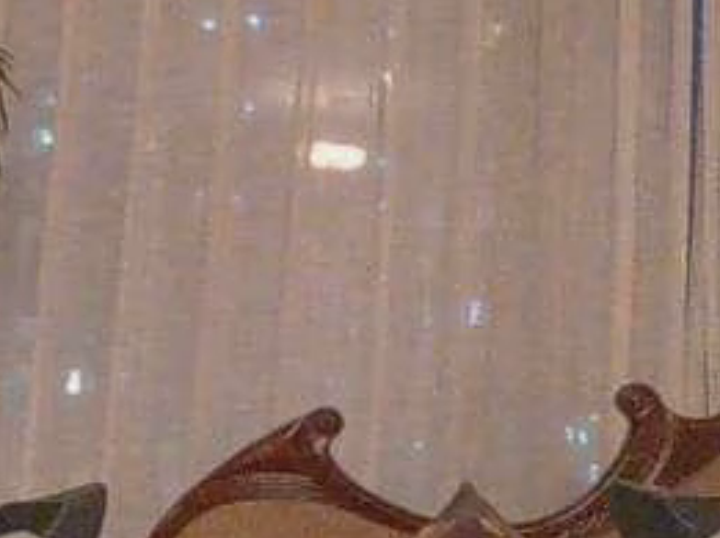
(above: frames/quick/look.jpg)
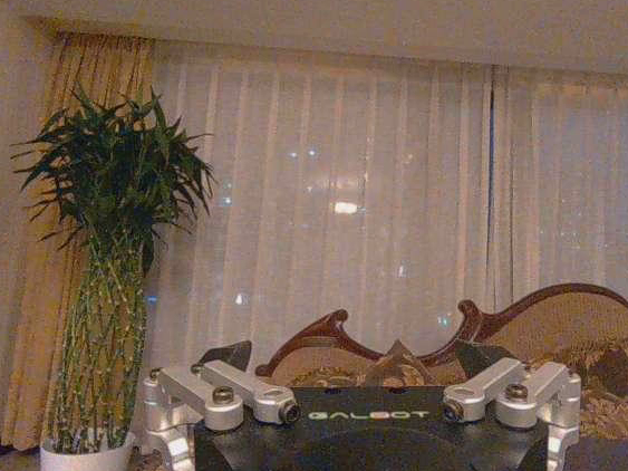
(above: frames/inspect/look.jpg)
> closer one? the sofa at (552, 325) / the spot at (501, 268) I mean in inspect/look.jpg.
sofa at (552, 325)
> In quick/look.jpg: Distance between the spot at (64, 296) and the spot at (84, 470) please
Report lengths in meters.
0.41
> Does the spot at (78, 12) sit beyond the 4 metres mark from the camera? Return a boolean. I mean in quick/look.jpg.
False
